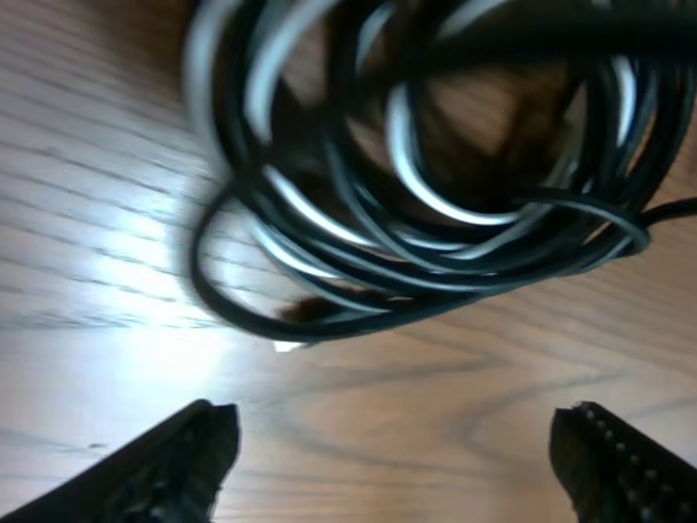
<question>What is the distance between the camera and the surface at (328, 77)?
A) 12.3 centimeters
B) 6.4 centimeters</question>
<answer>A</answer>
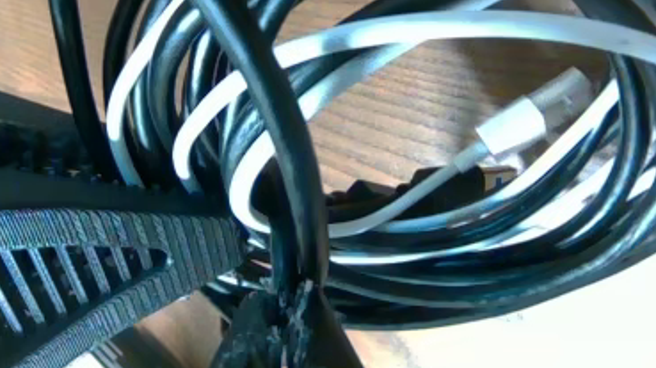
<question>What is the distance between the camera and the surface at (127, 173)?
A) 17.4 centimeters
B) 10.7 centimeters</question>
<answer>B</answer>
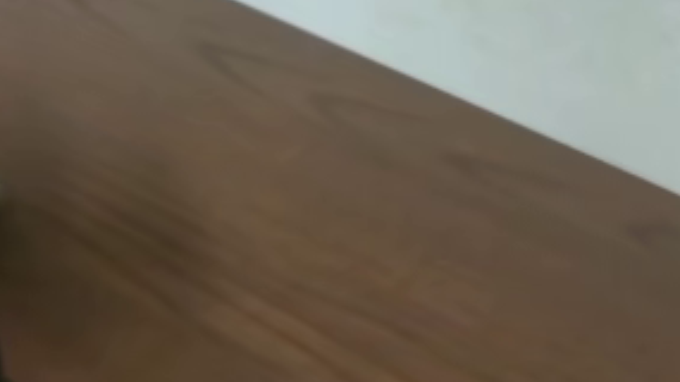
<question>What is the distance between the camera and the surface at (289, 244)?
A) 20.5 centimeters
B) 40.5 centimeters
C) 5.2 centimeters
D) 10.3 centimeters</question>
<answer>B</answer>
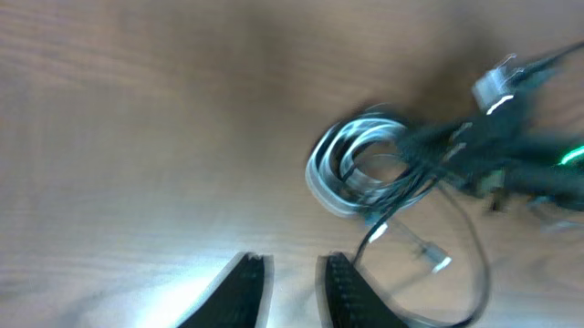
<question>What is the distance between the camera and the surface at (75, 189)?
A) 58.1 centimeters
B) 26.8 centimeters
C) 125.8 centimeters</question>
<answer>B</answer>
